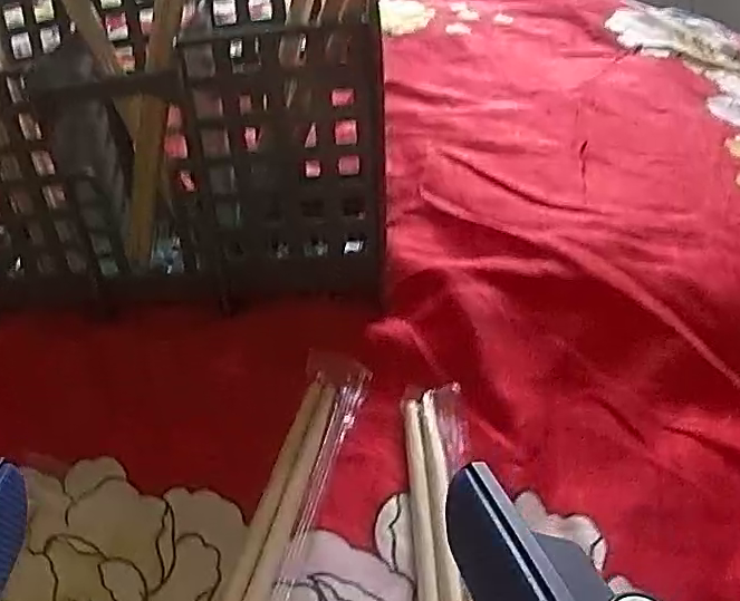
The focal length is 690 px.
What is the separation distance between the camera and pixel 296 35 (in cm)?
19.2

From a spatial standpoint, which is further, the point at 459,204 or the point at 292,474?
the point at 459,204

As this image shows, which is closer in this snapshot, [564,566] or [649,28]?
[564,566]

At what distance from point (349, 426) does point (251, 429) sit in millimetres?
30

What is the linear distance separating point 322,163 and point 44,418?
0.414ft

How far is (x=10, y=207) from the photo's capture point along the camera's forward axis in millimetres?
224

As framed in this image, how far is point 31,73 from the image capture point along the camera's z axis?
0.19 metres

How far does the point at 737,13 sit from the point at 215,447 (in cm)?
153.9

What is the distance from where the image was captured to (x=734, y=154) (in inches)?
13.16

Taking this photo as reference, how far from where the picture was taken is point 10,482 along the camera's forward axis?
10.0cm

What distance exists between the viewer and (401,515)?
183 millimetres

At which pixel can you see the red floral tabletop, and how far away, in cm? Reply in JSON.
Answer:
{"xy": [690, 291], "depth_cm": 23.2}

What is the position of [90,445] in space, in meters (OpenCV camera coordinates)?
(-0.087, 0.046, 0.200)

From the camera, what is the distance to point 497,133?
0.35 metres

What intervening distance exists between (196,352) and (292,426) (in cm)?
4.9

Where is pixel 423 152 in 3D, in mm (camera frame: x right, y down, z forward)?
(28, -73, 335)

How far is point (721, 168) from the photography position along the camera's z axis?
0.32 m

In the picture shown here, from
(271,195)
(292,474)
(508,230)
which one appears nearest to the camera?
(292,474)
